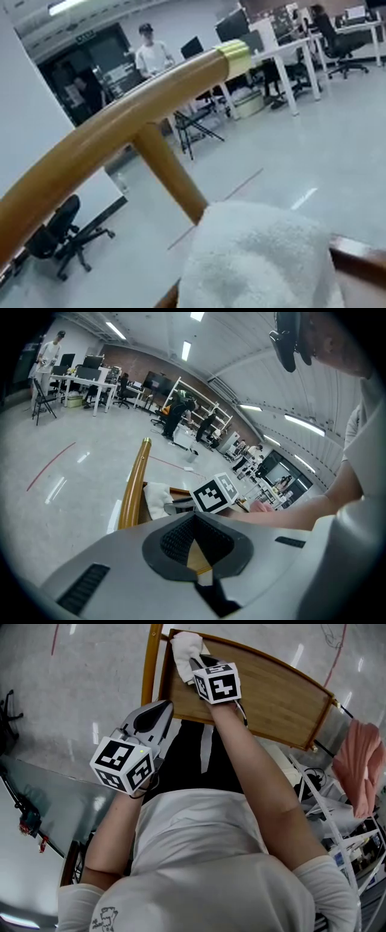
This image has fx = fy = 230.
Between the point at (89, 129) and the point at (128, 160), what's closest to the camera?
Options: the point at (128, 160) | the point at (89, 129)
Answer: the point at (89, 129)
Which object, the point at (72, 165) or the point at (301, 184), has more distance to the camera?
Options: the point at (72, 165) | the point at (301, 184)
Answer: the point at (301, 184)
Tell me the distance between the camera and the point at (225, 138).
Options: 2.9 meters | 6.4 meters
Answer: 2.9 meters
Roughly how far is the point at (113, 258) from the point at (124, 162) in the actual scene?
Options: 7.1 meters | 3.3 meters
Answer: 3.3 meters
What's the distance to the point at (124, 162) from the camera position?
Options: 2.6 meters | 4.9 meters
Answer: 4.9 meters
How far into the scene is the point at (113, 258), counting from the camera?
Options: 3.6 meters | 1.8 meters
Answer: 1.8 meters
